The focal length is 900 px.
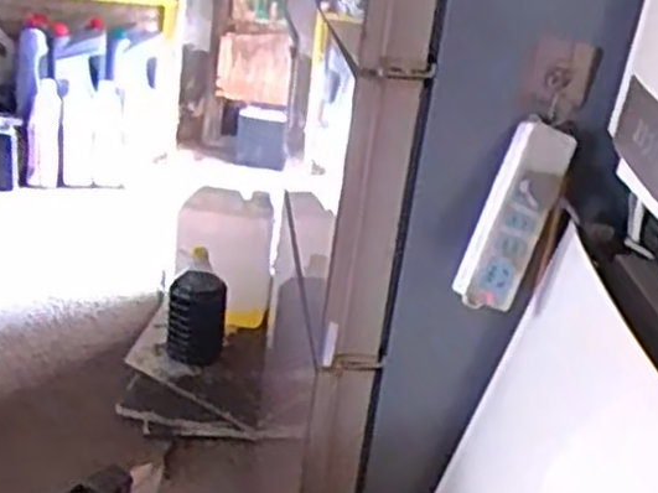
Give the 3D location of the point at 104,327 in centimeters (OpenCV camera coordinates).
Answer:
(-55.3, 20.0, 221.5)

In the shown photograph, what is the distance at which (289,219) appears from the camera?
217.2cm

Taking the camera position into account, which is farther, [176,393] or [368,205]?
[176,393]

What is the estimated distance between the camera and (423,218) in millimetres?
973

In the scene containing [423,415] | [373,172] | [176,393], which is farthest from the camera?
[176,393]

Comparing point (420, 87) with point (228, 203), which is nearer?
point (420, 87)

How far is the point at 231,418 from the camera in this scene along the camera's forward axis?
1979 millimetres

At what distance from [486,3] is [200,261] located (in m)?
1.323

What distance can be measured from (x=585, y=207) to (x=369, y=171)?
8.90 inches

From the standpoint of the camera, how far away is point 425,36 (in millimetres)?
870

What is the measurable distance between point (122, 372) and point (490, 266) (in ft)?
4.692

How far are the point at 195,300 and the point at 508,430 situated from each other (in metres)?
1.256

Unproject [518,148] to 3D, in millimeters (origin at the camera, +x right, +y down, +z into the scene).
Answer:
(187, -97, 885)

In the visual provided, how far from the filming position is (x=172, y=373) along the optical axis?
2090 millimetres

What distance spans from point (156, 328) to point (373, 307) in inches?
52.94

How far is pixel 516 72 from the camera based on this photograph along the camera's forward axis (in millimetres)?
909

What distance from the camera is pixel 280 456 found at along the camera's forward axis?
1.925 m

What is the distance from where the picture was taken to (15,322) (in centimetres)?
228.1

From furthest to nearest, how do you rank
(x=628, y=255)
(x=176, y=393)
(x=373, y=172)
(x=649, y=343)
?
(x=176, y=393) → (x=373, y=172) → (x=628, y=255) → (x=649, y=343)

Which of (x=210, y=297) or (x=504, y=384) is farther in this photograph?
(x=210, y=297)

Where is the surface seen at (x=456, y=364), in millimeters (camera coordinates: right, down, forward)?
(145, 135, 1023)

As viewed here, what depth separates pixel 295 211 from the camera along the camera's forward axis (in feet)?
7.107

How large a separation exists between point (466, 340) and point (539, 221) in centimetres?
18.3
